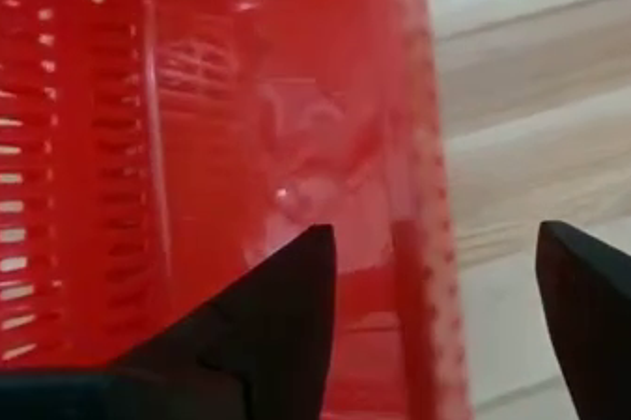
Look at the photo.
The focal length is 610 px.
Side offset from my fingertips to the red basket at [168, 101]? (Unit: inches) left: 3.0 in
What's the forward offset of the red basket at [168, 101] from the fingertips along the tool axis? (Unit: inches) 3.4 in
